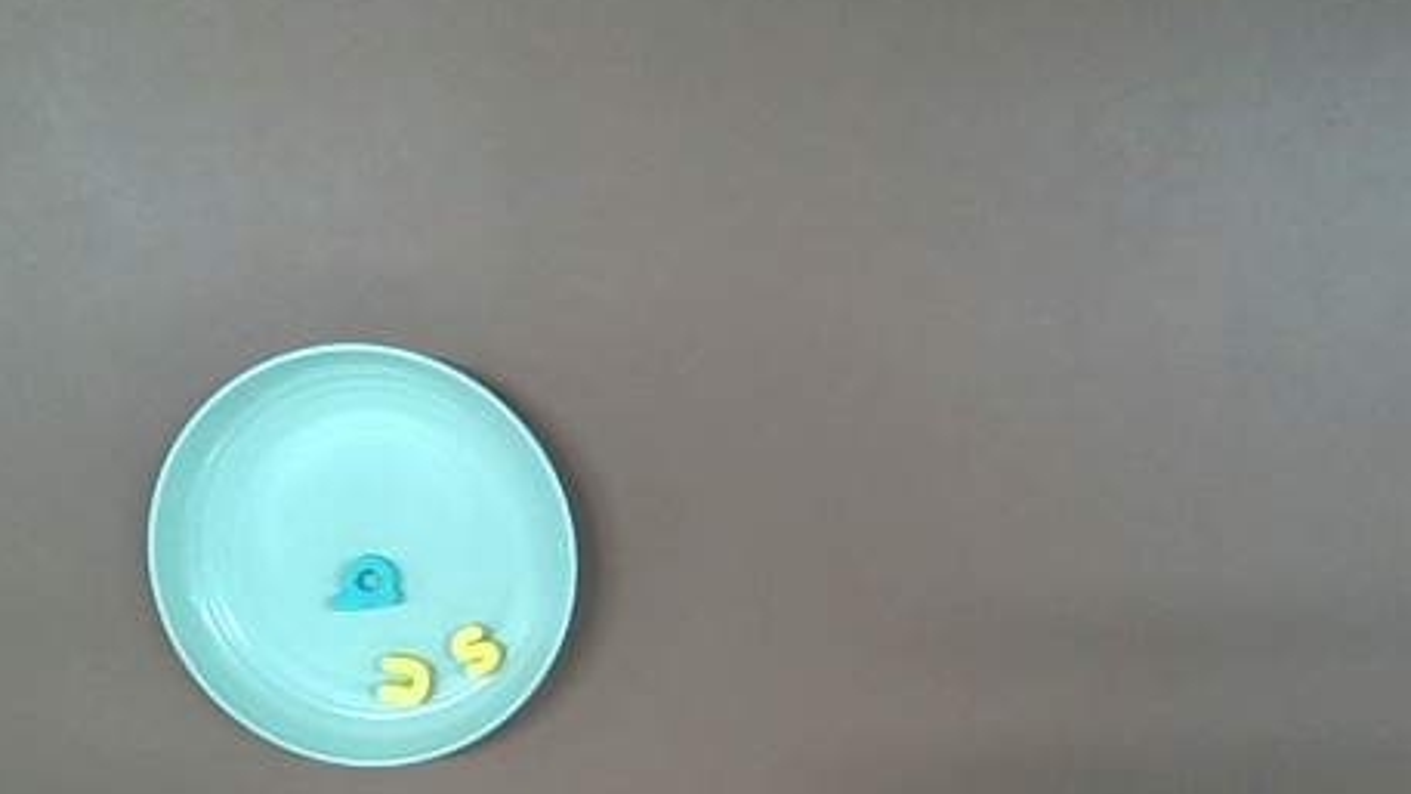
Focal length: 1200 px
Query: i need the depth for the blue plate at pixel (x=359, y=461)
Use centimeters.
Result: The camera is 56.3cm from the blue plate at pixel (x=359, y=461).
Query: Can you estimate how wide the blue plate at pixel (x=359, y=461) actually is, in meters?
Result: 0.198m
